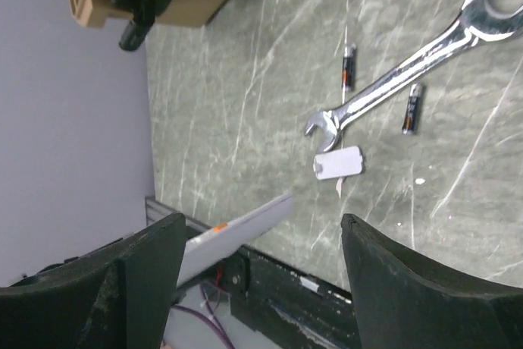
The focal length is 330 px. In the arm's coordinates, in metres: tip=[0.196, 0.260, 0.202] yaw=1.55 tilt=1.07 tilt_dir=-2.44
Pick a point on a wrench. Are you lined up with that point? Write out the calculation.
Wrench: pixel (481, 25)
Going straight down, the gripper lands at: (445, 176)
Error right in the picture ≈ 0.022 m
Error up in the picture ≈ 0.111 m
Picture right, in the arm's axes = (cos(yaw), sin(yaw)) = (cos(1.55), sin(1.55)) = (0.021, 1.000)
Picture up, in the arm's axes = (-sin(yaw), cos(yaw)) = (-1.000, 0.021)
Move = error right * picture right + error up * picture up = 0.022 * (0.021, 1.000) + 0.111 * (-1.000, 0.021) = (-0.111, 0.024) m
New position = tip + move = (0.196, 0.260) + (-0.111, 0.024) = (0.085, 0.284) m
Length of the move = sqrt((-0.111)^2 + 0.024^2) = 0.114 m
Lined up (within 0.02 m)? 0.114 >= 0.02, so no
